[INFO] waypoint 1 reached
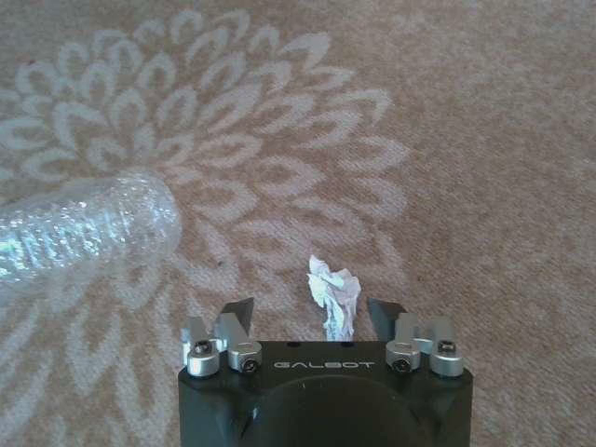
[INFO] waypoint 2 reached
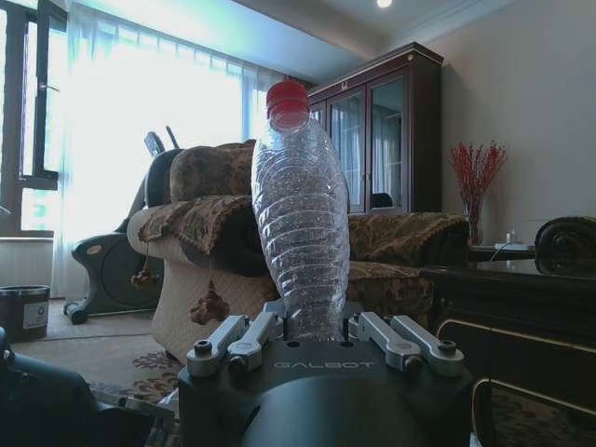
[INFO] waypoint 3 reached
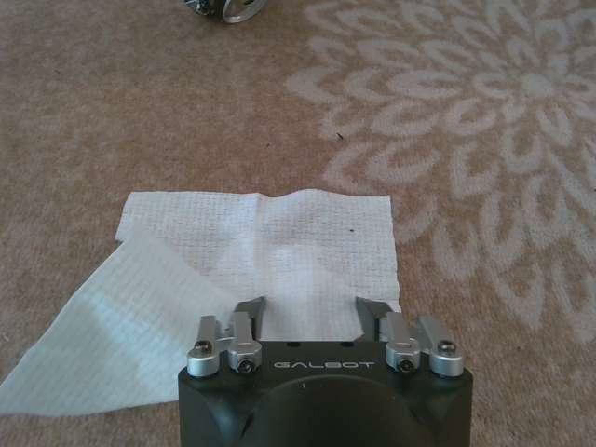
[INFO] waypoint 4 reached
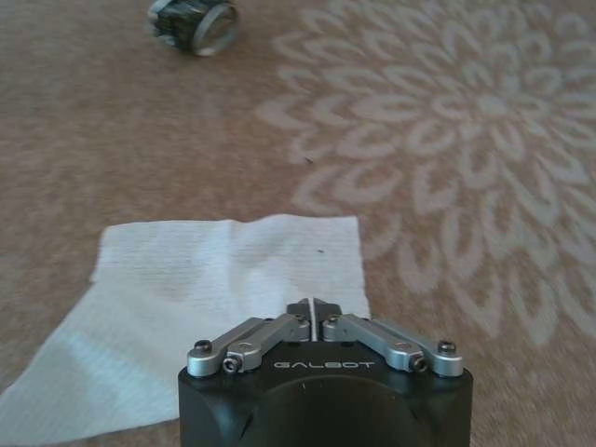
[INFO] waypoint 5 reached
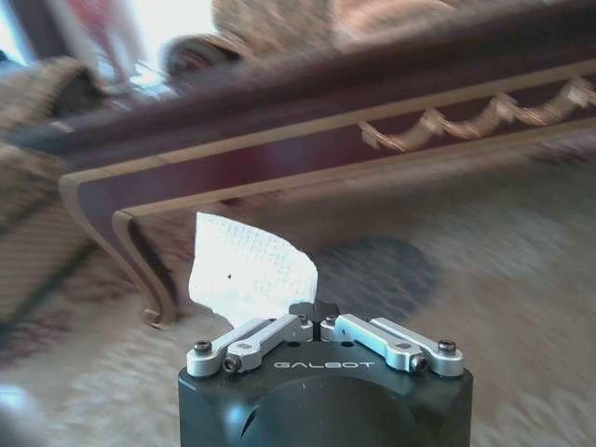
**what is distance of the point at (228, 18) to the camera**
Roughly 212.3 centimetres.

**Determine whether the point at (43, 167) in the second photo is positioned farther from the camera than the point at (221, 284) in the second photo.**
Yep.

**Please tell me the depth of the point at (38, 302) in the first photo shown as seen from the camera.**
Roughly 26.3 centimetres.

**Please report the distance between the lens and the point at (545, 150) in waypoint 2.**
Roughly 247.8 centimetres.

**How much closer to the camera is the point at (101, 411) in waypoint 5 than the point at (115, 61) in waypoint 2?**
235.5 centimetres.

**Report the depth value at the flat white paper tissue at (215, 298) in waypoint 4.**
Roughly 24.0 centimetres.

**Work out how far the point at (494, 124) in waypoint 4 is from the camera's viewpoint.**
Roughly 35.1 centimetres.

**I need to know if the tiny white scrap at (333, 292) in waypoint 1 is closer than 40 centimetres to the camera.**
Yep.

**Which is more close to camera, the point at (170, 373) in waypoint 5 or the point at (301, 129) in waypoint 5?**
The point at (301, 129) in waypoint 5.

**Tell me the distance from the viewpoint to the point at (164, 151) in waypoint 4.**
Roughly 30.3 centimetres.

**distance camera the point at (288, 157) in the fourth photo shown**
Roughly 31.1 centimetres.

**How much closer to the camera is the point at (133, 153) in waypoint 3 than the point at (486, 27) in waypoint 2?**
256.4 centimetres.

